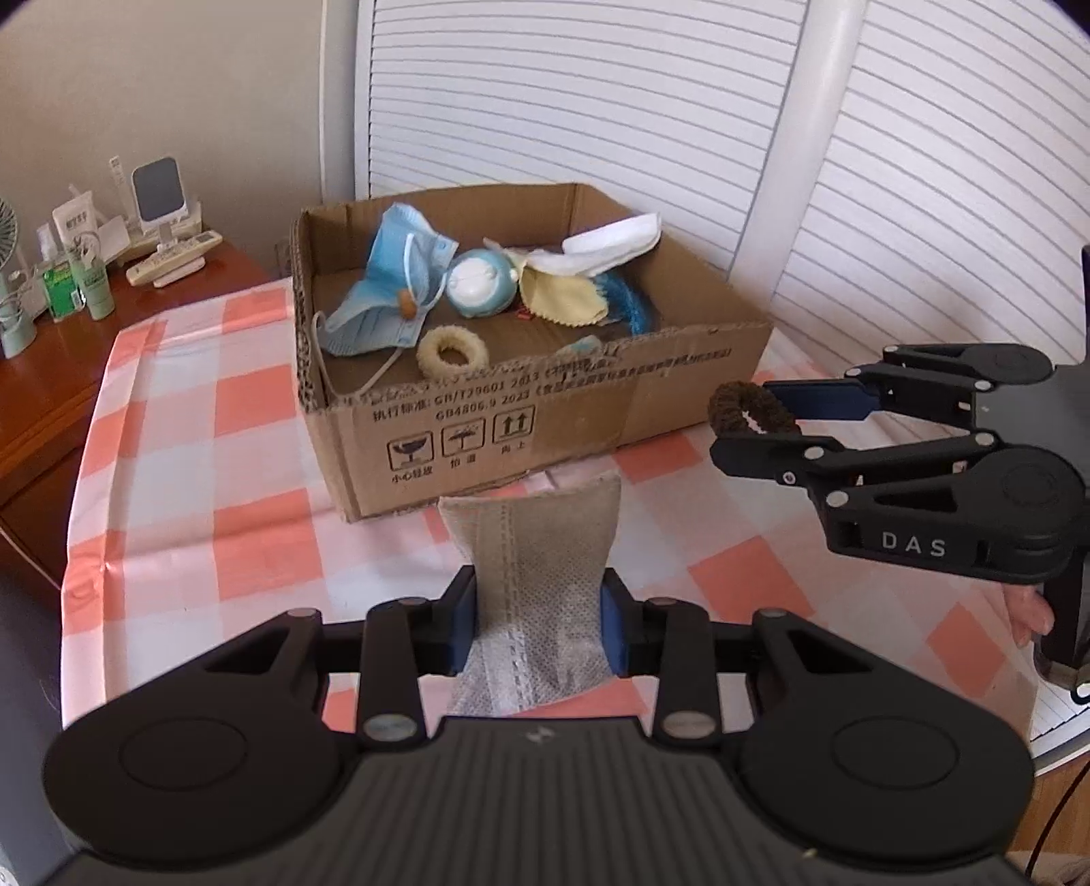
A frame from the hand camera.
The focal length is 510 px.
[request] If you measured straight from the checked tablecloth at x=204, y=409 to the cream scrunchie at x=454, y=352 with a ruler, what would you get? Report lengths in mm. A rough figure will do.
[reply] 167
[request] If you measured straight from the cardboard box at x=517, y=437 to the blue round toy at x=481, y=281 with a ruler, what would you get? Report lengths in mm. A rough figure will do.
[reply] 121
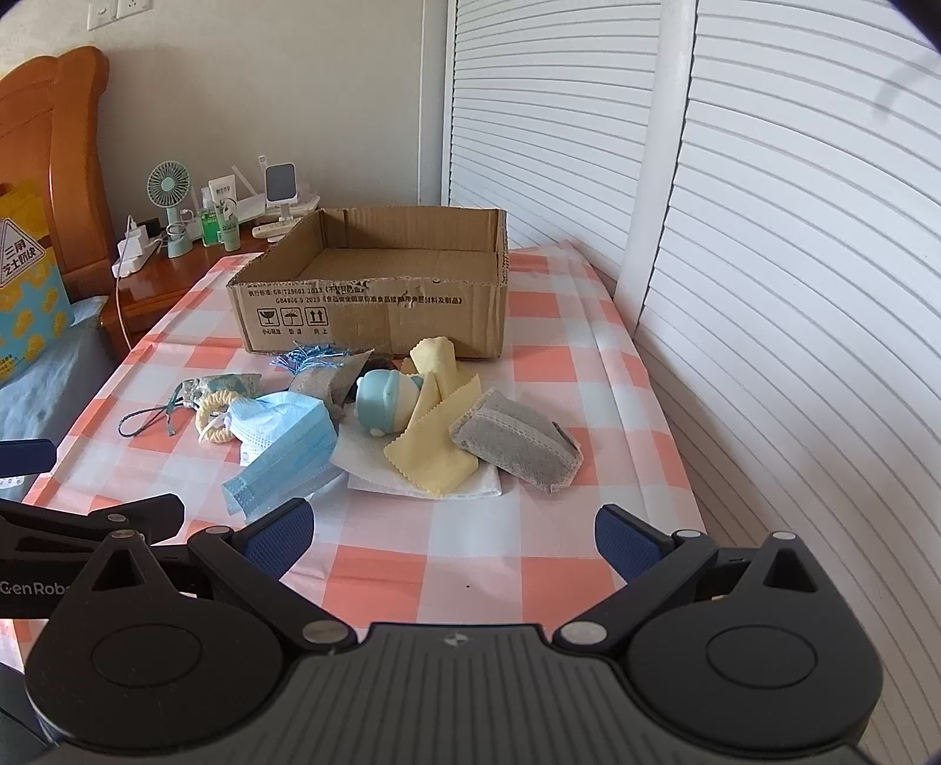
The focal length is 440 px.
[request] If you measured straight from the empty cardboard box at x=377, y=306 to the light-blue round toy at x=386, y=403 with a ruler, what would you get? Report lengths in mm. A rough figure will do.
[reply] 103
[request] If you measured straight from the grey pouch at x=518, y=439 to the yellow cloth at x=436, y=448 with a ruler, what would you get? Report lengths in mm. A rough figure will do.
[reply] 56
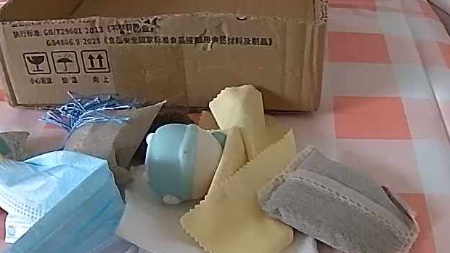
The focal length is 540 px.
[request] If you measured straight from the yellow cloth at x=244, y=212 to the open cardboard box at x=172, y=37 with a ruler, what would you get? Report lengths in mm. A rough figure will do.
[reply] 134
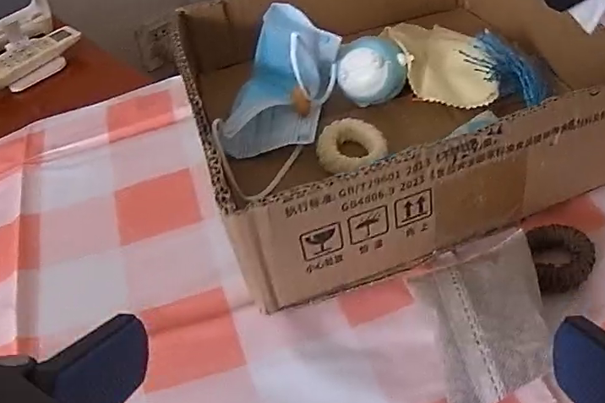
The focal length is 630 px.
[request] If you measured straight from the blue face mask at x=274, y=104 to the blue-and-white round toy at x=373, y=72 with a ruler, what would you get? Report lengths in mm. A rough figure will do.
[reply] 65
